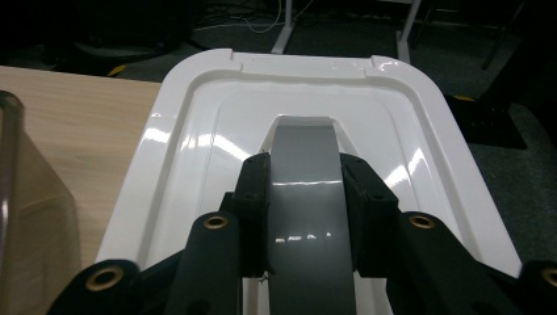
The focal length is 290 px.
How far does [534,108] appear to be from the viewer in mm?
1236

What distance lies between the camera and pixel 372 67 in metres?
0.201

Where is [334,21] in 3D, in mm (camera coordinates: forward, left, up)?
(2071, -410, 988)

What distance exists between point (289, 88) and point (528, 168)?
1.459 m

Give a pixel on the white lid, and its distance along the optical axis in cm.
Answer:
(197, 131), 18.1 cm

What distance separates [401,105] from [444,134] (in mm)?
34

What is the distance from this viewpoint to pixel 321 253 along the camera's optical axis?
0.080 m

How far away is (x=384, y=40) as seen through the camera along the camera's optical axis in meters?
1.903

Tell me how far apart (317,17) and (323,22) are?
0.087m

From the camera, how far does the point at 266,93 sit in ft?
0.650

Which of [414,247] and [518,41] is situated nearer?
[414,247]

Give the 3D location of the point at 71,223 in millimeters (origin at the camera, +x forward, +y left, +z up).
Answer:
(284, 207, -67)

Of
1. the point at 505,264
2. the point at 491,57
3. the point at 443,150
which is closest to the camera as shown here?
the point at 505,264

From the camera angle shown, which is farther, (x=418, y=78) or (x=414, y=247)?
(x=418, y=78)

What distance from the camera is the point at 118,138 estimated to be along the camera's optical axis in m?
0.385

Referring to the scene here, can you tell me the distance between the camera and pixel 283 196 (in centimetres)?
8.8

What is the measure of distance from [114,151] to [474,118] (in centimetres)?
156.2

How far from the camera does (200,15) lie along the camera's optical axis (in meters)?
2.063
